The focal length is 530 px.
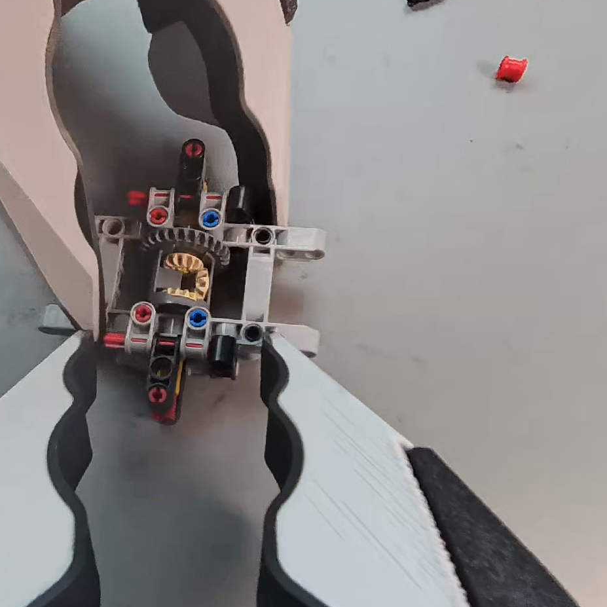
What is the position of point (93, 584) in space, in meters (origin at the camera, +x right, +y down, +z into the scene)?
(-0.031, 0.043, 0.069)

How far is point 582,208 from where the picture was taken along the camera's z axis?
0.220 metres

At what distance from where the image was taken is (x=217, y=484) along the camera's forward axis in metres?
0.155

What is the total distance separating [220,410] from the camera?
165 mm

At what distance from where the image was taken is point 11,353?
160 millimetres

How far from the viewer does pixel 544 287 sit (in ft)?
0.669

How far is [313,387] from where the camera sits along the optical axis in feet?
0.369

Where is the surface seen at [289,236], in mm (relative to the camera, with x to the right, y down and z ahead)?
(-7, -18, 172)

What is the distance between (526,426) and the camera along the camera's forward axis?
0.594 ft

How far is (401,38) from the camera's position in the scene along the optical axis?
242mm

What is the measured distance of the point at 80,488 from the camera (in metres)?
0.146

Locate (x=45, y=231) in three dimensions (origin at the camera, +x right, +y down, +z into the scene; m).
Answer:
(-0.066, -0.017, 0.127)
